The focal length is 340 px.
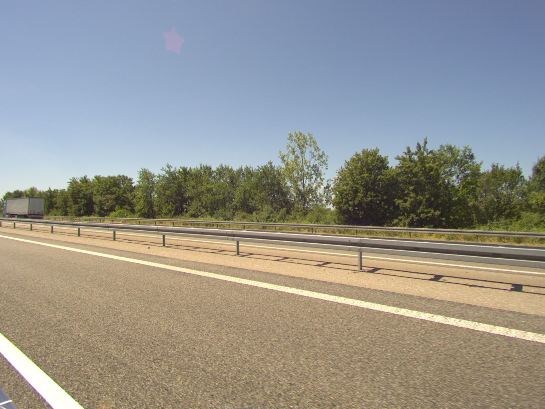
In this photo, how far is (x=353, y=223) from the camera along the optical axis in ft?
104

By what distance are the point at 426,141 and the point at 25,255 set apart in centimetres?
2802

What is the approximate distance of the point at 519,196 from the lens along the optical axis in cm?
2949

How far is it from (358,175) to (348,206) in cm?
285

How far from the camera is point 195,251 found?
39.0ft

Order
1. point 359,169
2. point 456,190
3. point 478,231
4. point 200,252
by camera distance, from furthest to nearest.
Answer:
point 359,169
point 456,190
point 478,231
point 200,252

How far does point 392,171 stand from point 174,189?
3199cm

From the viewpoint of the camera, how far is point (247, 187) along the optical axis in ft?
136

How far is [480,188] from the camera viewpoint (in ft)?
94.8

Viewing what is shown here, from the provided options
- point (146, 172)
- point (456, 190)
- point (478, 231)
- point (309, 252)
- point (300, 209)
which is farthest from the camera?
point (146, 172)

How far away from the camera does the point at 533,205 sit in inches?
1049

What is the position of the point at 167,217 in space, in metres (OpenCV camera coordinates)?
(-15.06, 1.79, 47.78)

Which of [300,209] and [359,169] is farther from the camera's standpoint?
[300,209]

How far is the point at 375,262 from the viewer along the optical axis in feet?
32.0

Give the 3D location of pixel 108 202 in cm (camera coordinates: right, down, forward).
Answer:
(-3020, -37, 6039)

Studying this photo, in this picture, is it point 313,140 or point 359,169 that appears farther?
point 313,140

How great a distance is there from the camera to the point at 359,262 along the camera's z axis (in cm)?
960

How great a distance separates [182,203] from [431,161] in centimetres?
3419

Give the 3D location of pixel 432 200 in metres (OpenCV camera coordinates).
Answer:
(12.53, -0.29, 27.81)

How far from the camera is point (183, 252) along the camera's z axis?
1129 cm

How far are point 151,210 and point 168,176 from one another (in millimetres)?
8183

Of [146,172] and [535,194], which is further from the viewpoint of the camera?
[146,172]

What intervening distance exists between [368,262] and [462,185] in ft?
88.7
